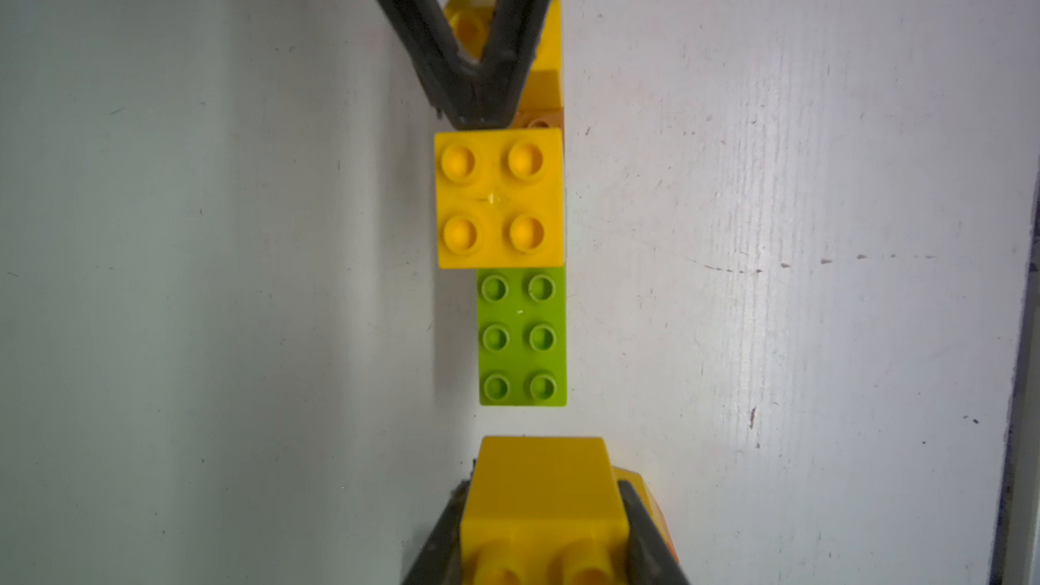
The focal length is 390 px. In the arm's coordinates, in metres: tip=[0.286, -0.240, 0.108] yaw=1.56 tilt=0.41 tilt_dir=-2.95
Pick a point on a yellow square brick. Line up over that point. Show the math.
Yellow square brick: pixel (542, 540)
Where the gripper would land: (547, 501)
Offset right in the picture: about 0.001 m
Offset up in the picture: about 0.008 m (measured parallel to the ground, though from here the point appears below the landing spot)
Picture right, in the arm's axes = (cos(yaw), sin(yaw)) = (cos(1.56), sin(1.56)) = (0.011, 1.000)
Picture up, in the arm's axes = (-sin(yaw), cos(yaw)) = (-1.000, 0.011)
Move = offset right * picture right + offset up * picture up = 0.001 * (0.011, 1.000) + 0.008 * (-1.000, 0.011) = (-0.008, 0.001) m
Goal = tip + move = (0.286, -0.240) + (-0.008, 0.001) = (0.278, -0.239) m
Distance to move = sqrt((-0.008)^2 + 0.001^2) = 0.008 m
Already lined up (within 0.02 m)? 0.008 < 0.02, so yes
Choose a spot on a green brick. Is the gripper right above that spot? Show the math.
Green brick: pixel (522, 335)
Where the gripper would land: (547, 501)
Offset right in the picture: about -0.008 m
Offset up in the picture: about 0.036 m
Picture right, in the arm's axes = (cos(yaw), sin(yaw)) = (cos(1.56), sin(1.56)) = (0.011, 1.000)
Picture up, in the arm's axes = (-sin(yaw), cos(yaw)) = (-1.000, 0.011)
Move = offset right * picture right + offset up * picture up = -0.008 * (0.011, 1.000) + 0.036 * (-1.000, 0.011) = (-0.036, -0.008) m
Goal = tip + move = (0.286, -0.240) + (-0.036, -0.008) = (0.250, -0.248) m
Distance to move = sqrt((-0.036)^2 + (-0.008)^2) = 0.037 m
Lined up (within 0.02 m)? 0.037 >= 0.02, so no
